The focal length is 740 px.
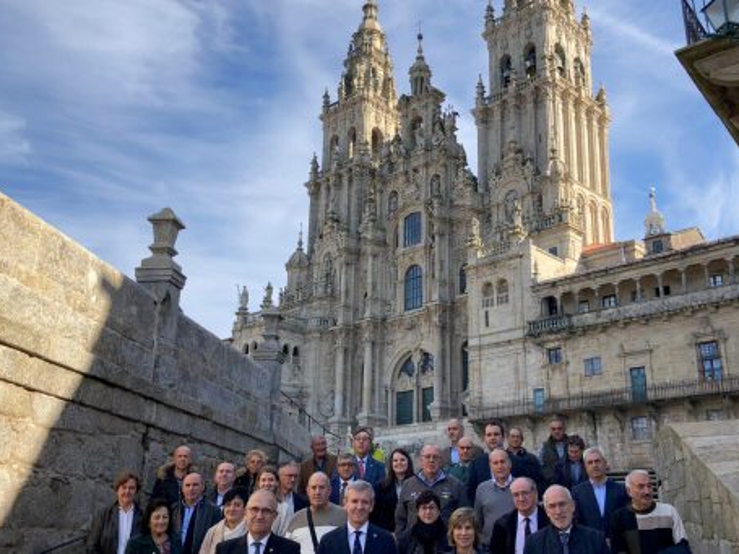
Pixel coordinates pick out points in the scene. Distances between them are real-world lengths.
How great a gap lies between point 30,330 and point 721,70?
23.8 ft

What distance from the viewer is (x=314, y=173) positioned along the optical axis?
58144mm

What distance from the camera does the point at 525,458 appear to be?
23.6ft

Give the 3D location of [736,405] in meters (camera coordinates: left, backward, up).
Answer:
(-13.96, -27.52, -4.88)

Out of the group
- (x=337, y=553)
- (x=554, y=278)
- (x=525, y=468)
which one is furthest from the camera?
(x=554, y=278)

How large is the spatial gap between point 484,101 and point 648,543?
43.8 meters

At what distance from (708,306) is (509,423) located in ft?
33.7

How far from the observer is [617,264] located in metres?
34.9

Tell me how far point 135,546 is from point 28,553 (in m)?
1.15

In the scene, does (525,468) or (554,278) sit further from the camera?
(554,278)

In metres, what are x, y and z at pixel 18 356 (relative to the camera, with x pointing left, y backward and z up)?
(2.90, -6.28, -0.66)

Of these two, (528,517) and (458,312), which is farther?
(458,312)

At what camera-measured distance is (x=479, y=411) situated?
115 feet

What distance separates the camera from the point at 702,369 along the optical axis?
95.3 feet

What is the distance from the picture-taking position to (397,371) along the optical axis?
4616cm

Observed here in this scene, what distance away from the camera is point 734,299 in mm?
28459

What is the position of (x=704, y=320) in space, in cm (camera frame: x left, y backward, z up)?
(-1355, -2937, -178)

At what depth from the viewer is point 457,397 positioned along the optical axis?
1666 inches

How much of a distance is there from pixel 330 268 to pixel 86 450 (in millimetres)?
45433

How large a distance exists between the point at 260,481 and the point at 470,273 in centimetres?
3302

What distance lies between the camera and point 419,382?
44531 millimetres

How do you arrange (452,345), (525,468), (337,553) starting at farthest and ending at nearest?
1. (452,345)
2. (525,468)
3. (337,553)

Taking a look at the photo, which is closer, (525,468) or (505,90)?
(525,468)
